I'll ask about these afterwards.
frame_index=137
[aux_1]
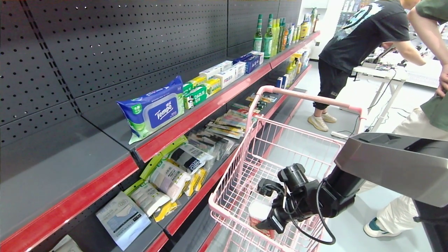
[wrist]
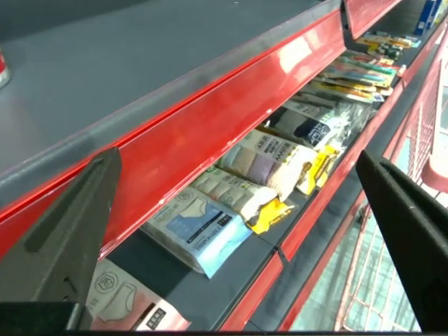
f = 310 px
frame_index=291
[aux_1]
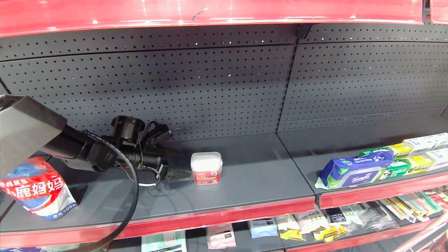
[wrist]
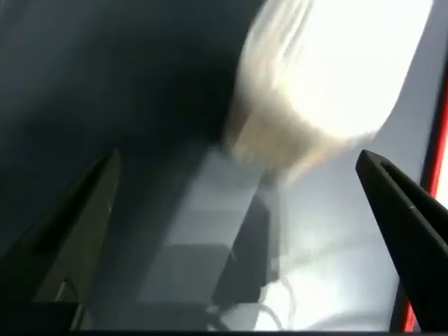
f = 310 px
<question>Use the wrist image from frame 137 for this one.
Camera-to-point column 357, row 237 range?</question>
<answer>114.1cm</answer>
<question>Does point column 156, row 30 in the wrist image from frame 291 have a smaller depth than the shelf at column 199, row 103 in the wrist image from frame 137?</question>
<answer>no</answer>
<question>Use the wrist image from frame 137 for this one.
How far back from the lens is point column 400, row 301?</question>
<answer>100.8cm</answer>
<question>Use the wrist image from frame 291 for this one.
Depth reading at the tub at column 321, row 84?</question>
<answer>10.7cm</answer>
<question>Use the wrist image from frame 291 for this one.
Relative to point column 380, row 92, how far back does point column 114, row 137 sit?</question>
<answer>7.5cm</answer>
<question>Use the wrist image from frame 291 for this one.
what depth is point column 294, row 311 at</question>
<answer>17.1cm</answer>
